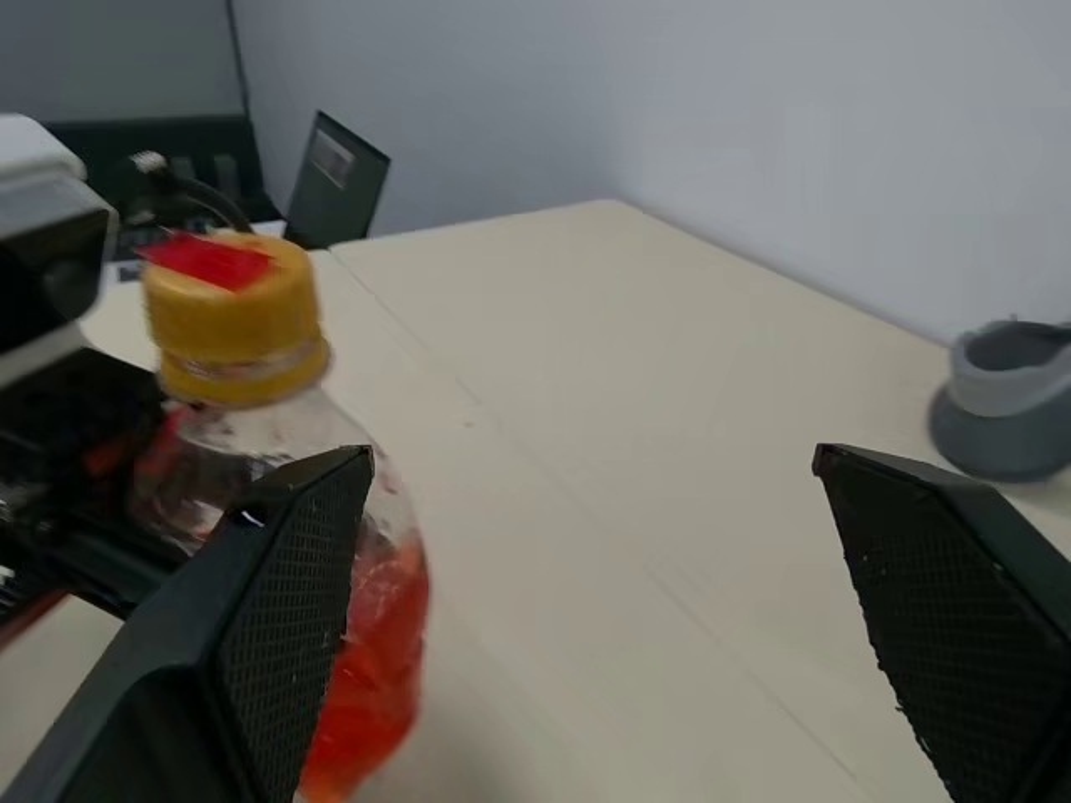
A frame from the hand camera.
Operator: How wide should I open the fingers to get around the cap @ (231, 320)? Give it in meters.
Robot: 0.031 meters
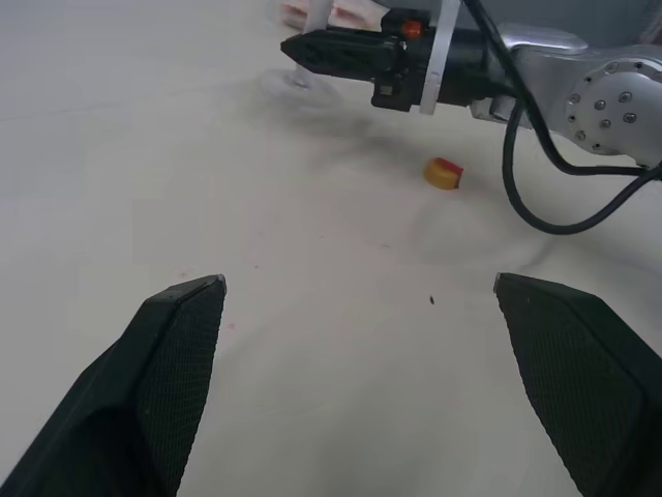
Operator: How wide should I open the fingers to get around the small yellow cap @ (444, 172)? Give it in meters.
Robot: 0.030 meters
